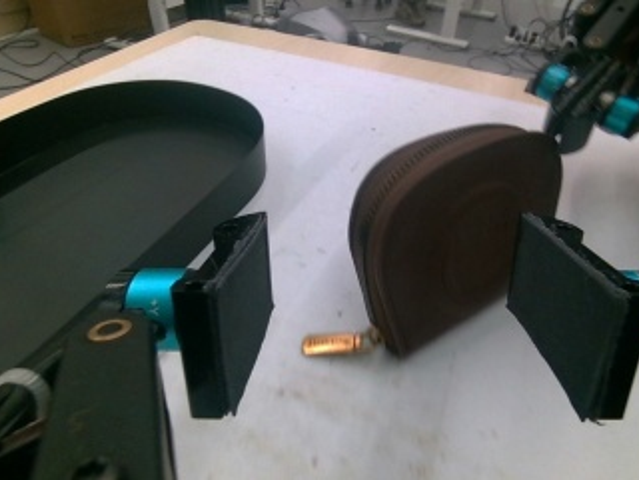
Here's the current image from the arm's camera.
As for the surface at <604, 427> and the surface at <160, 207>, the farther away is the surface at <160, 207>.
As for the surface at <168, 55> and the surface at <334, 353>, the farther away is the surface at <168, 55>.
As for the surface at <370, 365> and the surface at <202, 61>, the farther away is the surface at <202, 61>.
